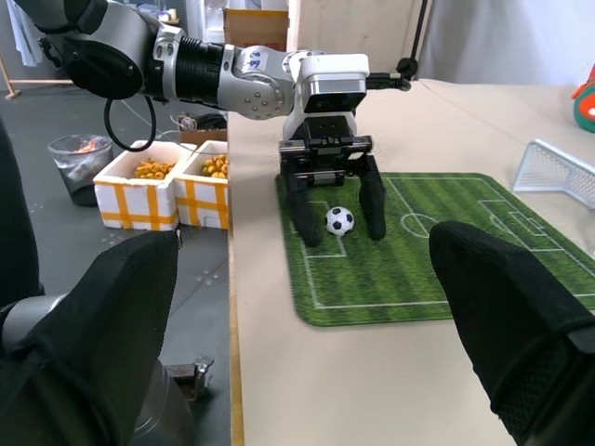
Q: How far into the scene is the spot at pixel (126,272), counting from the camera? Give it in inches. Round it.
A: Depth: 3 inches.
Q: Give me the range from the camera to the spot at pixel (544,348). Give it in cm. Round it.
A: Somewhere near 6 centimetres.
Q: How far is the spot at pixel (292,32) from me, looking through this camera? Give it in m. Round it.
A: I'd say 1.42 metres.
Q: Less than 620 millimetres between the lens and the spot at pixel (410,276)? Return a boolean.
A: true
